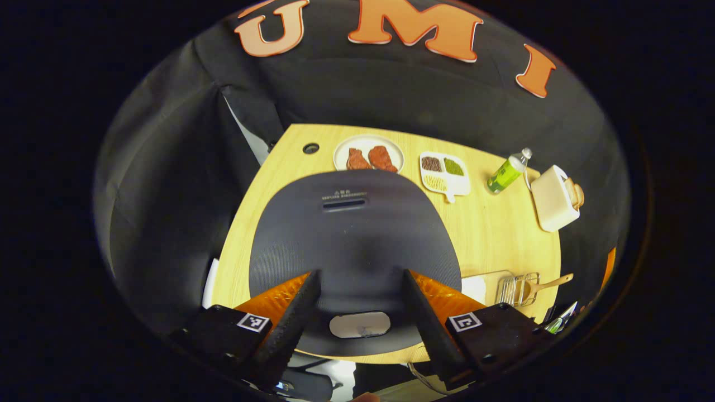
I want to know how far the wooden table located at [491, 234] is from the camera.
Options: 40.7 cm | 79.8 cm | 156.4 cm
40.7 cm
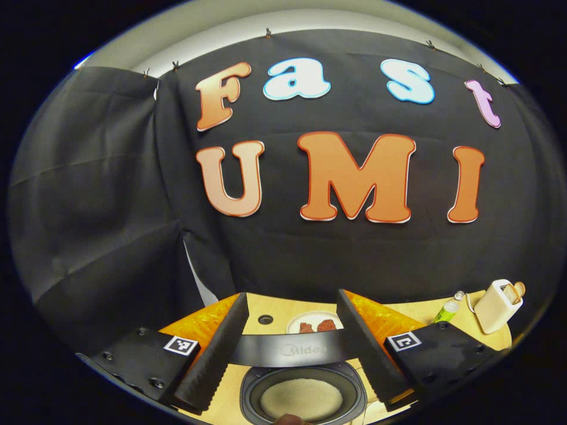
I want to know how far pixel [148, 245] is from the camera.
Options: 119.2 cm | 204.3 cm | 69.5 cm
69.5 cm
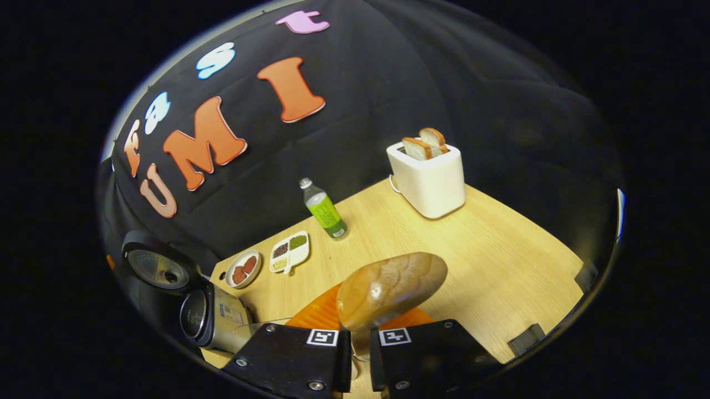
I want to know how far pixel [337, 208] is from the camera.
Options: 67.5 cm | 119.6 cm
67.5 cm
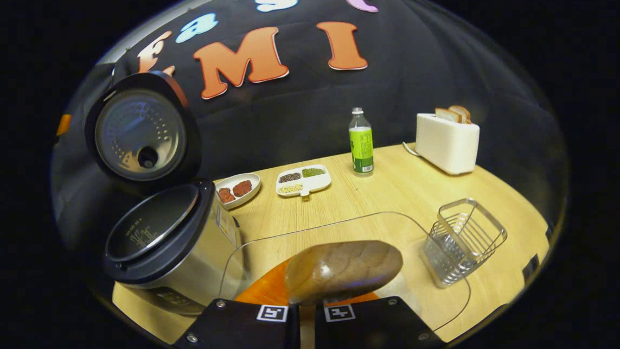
I want to know how far pixel [429, 173] is from the camera.
Options: 21.6 cm | 43.5 cm
43.5 cm
